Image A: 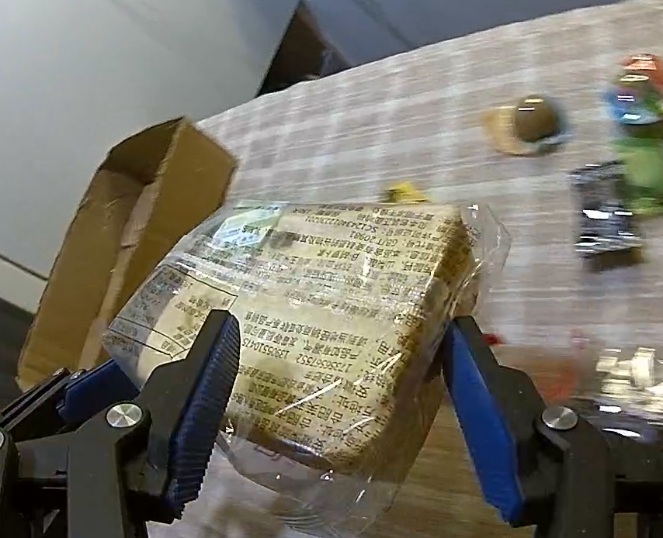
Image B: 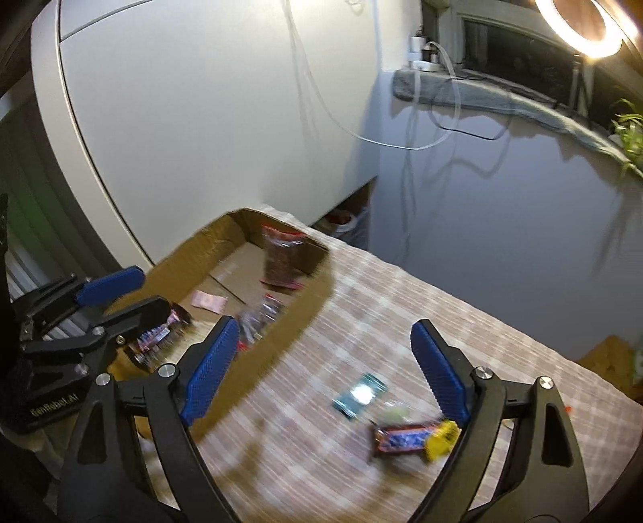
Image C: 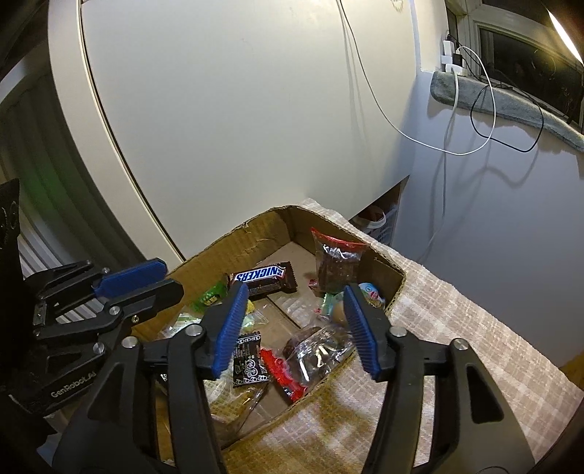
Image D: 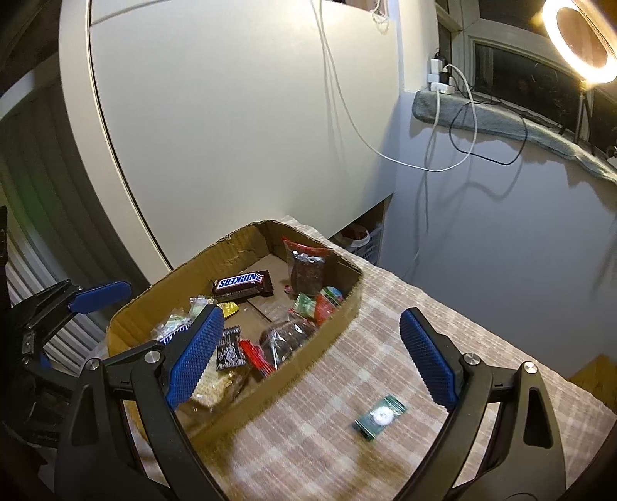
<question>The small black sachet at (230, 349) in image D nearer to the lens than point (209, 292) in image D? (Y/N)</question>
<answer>Y</answer>
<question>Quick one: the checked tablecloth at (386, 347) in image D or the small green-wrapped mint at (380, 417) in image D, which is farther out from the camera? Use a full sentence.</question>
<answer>Looking at the small green-wrapped mint at (380, 417) in image D and the checked tablecloth at (386, 347) in image D, the one further back is the checked tablecloth.</answer>
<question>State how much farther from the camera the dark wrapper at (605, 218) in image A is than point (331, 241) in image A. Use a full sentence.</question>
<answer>From the camera, the dark wrapper at (605, 218) in image A is more distant than point (331, 241) in image A by 42 mm.</answer>
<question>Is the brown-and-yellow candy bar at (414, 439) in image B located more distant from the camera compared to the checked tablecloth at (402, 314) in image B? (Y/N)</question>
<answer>N</answer>
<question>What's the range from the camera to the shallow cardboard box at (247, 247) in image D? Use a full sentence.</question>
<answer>The estimated depth of the shallow cardboard box at (247, 247) in image D from the camera is 314 mm.</answer>
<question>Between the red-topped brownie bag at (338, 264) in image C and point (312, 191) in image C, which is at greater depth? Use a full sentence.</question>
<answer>Of the red-topped brownie bag at (338, 264) in image C and point (312, 191) in image C, the more remote from the camera is point (312, 191) in image C.</answer>
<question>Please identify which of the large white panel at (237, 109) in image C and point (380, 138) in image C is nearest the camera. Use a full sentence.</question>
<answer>Out of the large white panel at (237, 109) in image C and point (380, 138) in image C, closest to the camera is the large white panel at (237, 109) in image C.</answer>
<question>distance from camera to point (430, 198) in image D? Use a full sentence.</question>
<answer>From the lens, point (430, 198) in image D is about 607 mm away.</answer>
